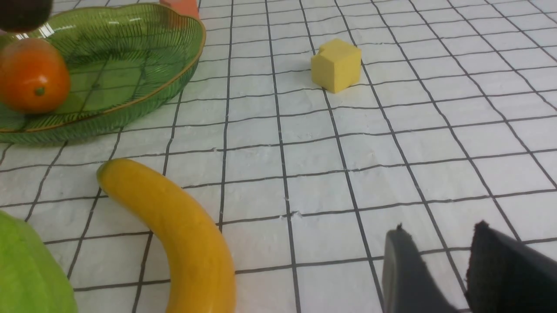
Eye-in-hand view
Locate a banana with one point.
(x=174, y=230)
